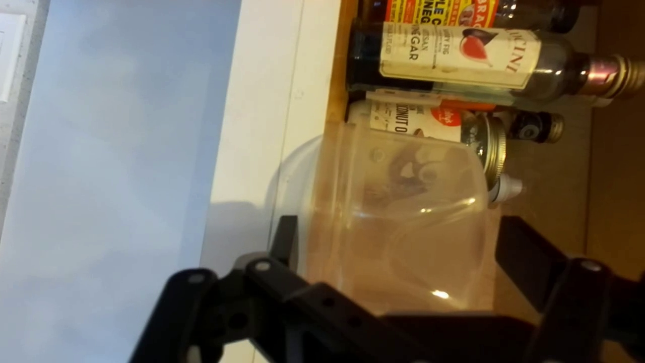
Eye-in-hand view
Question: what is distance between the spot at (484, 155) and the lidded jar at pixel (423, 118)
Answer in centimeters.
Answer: 5.9 centimeters

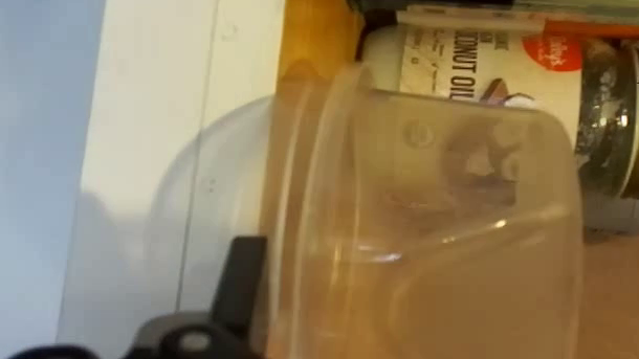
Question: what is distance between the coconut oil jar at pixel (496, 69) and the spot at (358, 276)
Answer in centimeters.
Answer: 17.7 centimeters

